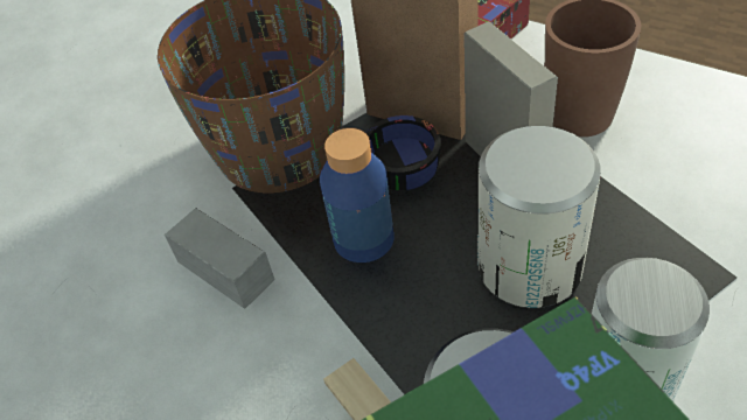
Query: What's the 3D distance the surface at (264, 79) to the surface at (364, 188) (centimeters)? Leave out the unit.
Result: 21
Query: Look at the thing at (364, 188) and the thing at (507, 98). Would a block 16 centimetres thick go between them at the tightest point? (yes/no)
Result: no
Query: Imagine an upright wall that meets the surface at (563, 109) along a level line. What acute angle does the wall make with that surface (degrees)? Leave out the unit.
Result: 6
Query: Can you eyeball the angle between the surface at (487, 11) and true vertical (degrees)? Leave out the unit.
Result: 90
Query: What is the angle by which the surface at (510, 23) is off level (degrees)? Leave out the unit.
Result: 90
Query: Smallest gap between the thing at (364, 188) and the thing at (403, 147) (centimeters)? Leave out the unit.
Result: 3
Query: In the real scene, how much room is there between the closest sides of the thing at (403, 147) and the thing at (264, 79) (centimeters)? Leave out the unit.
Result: 2
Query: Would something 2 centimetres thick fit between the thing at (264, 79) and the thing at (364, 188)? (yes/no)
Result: yes
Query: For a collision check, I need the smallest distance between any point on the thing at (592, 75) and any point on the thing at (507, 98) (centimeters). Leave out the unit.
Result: 4
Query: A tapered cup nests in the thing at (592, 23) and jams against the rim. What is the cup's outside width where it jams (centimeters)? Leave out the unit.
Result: 6
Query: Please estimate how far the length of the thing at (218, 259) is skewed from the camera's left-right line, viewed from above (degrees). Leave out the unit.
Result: 39
